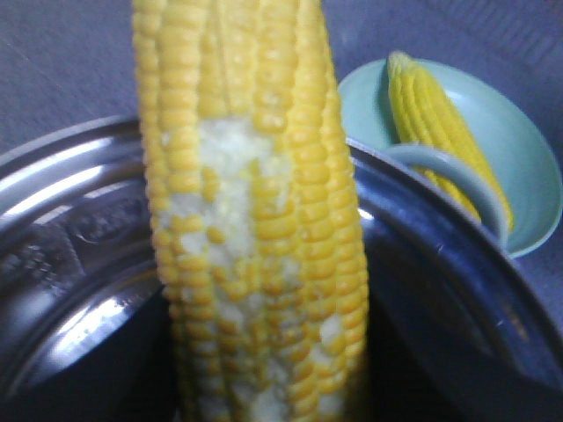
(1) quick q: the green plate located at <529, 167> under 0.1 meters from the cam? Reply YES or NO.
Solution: NO
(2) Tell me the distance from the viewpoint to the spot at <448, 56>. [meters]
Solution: about 0.464 meters
